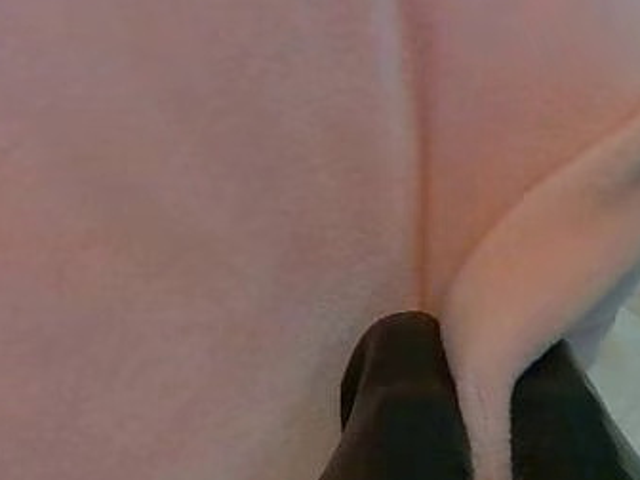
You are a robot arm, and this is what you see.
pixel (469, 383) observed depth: 69 millimetres
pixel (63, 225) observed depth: 98 millimetres
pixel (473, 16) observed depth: 104 millimetres
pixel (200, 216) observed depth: 102 millimetres
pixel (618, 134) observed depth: 89 millimetres
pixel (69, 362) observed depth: 95 millimetres
